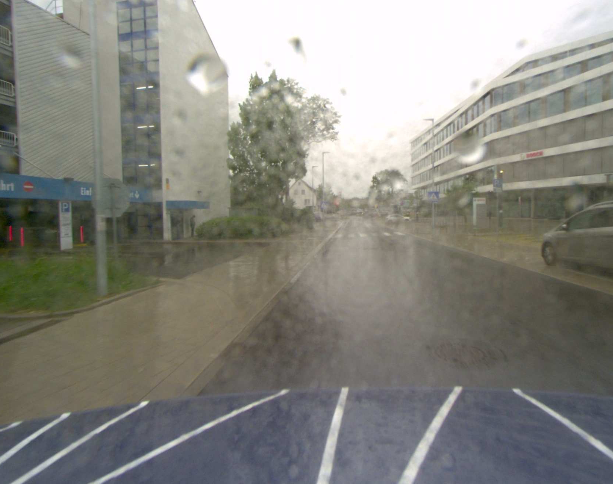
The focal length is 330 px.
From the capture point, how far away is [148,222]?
29.9 metres

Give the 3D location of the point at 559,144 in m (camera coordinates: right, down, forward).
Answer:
(33.59, -12.82, 39.77)

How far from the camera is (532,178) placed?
44522 mm

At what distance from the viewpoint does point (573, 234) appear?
7.32 meters

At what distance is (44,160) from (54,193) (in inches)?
329

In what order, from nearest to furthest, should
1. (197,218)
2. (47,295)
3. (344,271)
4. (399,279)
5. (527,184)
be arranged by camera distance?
1. (47,295)
2. (399,279)
3. (344,271)
4. (197,218)
5. (527,184)

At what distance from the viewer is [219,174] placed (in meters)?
35.2

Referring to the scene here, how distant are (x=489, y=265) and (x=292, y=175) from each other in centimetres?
2198

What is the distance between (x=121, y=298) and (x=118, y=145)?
75.4 feet

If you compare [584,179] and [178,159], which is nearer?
[178,159]

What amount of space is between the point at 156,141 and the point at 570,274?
3137 cm

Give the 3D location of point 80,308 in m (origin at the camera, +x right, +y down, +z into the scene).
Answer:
(-3.80, 1.10, 6.32)

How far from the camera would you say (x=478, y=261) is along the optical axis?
10.3 meters

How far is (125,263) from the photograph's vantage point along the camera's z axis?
7.91 meters

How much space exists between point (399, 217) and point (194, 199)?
31812 mm

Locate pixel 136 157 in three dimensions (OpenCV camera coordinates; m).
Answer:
(-12.21, -6.28, 25.76)

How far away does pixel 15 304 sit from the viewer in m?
6.30

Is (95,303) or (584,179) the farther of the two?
(584,179)

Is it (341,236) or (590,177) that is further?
(590,177)

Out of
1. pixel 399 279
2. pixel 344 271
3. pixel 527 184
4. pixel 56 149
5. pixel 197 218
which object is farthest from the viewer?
pixel 527 184

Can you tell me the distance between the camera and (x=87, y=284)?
736 centimetres

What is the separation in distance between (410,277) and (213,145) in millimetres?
29560

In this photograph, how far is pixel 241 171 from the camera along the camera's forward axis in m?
30.3
